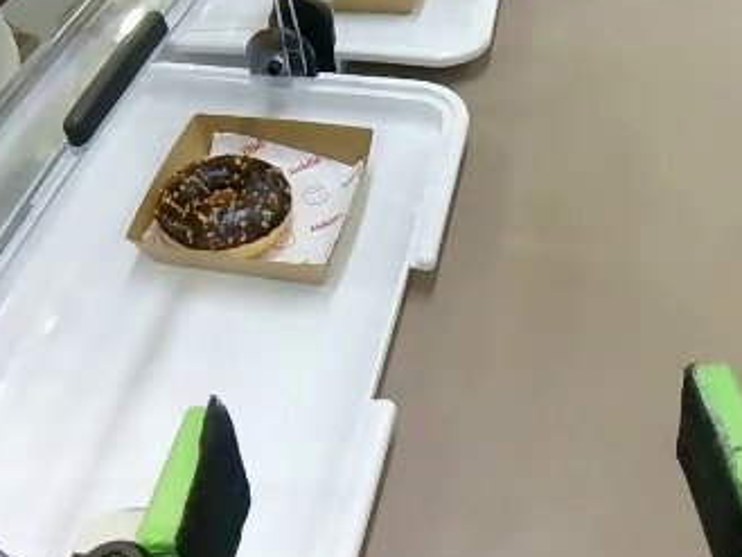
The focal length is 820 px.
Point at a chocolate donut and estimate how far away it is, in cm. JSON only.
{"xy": [224, 204], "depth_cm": 53.9}
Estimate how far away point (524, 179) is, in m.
0.585
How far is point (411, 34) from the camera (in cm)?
70.2
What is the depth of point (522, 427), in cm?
44.2
